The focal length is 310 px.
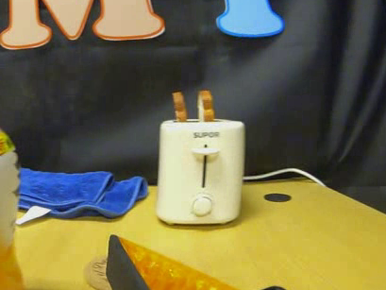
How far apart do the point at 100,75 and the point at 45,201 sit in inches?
13.74

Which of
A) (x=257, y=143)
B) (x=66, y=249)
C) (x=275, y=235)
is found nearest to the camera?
(x=66, y=249)

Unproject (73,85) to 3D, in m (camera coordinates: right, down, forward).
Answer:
(-0.271, -0.156, 0.646)

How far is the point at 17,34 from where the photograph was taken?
550 millimetres

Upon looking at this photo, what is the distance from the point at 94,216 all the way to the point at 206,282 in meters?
0.393

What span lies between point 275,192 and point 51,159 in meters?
0.544

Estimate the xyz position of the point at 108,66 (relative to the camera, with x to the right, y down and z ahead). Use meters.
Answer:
(-0.187, -0.202, 0.652)

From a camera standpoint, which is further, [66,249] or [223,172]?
[223,172]

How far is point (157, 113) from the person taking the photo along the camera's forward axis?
716 mm

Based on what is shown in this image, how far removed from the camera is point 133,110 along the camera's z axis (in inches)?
27.64

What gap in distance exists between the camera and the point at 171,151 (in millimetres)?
457

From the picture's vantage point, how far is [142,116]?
0.711 metres

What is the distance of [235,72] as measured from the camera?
74.7 centimetres

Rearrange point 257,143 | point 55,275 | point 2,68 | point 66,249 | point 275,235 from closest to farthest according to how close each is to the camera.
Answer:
point 55,275 < point 66,249 < point 275,235 < point 2,68 < point 257,143

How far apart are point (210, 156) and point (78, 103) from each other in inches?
15.19

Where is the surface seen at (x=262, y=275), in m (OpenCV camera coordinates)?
(0.097, 0.161, 0.316)

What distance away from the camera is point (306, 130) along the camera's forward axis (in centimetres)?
81.4

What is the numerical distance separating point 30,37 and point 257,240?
24.98 inches

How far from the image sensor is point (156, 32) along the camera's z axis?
666mm

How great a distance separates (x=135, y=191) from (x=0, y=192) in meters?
0.431

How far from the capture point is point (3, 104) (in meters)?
0.628

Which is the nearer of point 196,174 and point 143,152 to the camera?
point 196,174

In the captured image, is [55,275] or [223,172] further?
[223,172]
